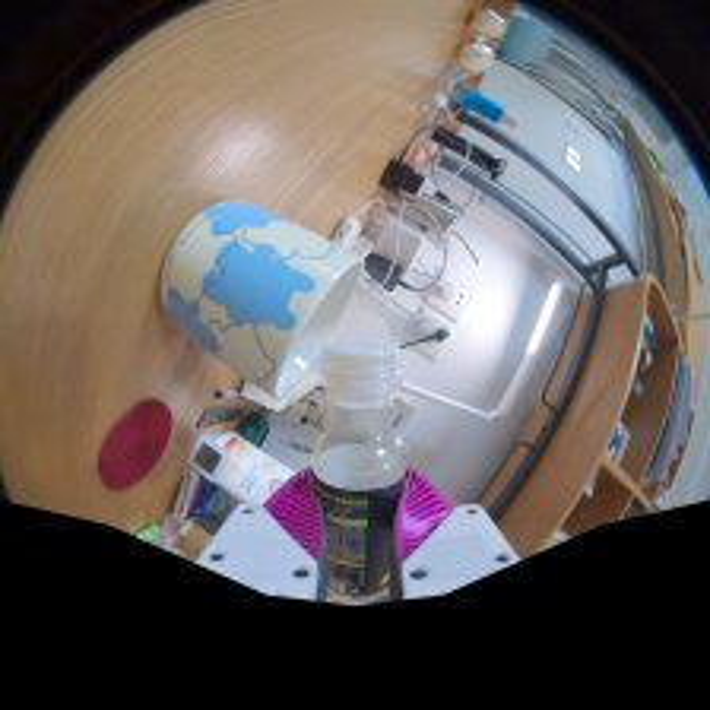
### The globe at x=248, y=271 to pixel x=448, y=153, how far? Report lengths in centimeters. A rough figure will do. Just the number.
67

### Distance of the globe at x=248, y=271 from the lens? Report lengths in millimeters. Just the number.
96

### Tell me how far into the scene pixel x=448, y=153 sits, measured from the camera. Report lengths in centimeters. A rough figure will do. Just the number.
52

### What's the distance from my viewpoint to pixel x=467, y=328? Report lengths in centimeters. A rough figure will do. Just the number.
55

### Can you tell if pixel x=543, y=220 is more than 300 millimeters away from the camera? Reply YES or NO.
YES

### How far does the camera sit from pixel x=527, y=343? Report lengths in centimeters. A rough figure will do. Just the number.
55

